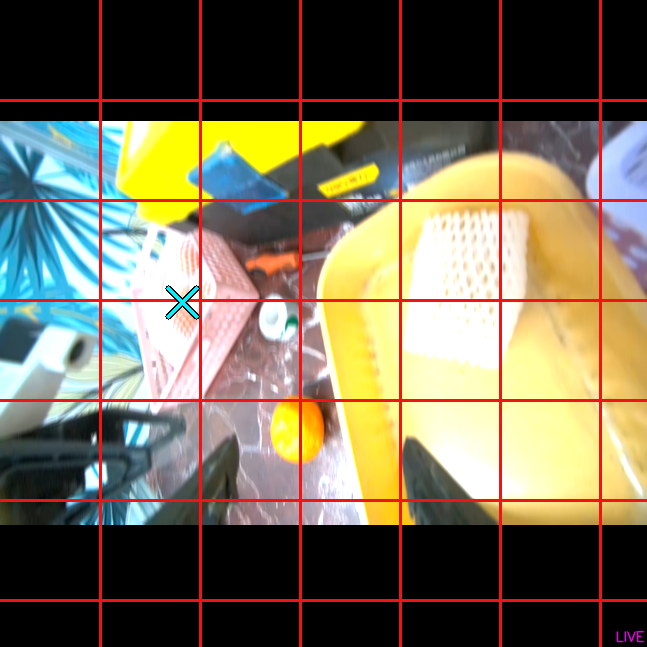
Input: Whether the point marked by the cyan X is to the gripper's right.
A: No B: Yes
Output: A
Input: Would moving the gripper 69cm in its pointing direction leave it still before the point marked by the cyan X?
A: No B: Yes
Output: A
